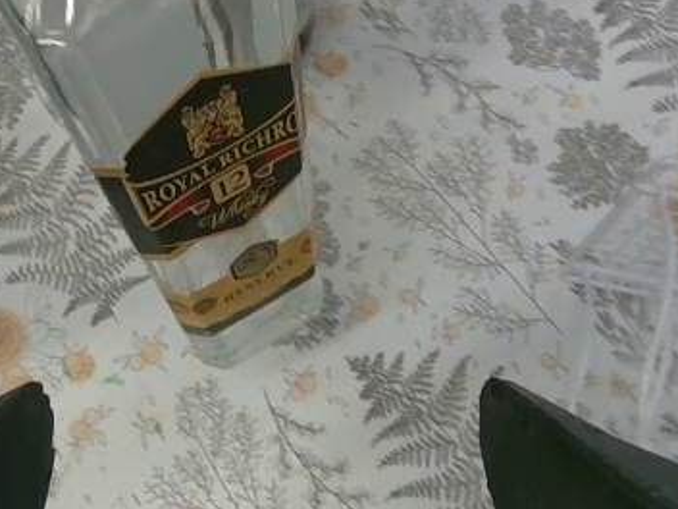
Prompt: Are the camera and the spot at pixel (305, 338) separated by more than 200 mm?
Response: yes

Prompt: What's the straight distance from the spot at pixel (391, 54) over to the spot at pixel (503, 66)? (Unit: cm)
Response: They're about 7.3 cm apart.

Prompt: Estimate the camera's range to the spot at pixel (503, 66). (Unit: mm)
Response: Around 509 mm.

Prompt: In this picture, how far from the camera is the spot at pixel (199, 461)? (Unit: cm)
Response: Depth: 42.1 cm.

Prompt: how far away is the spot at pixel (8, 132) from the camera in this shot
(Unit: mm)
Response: Looks like 489 mm.

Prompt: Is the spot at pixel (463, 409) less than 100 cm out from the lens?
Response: yes

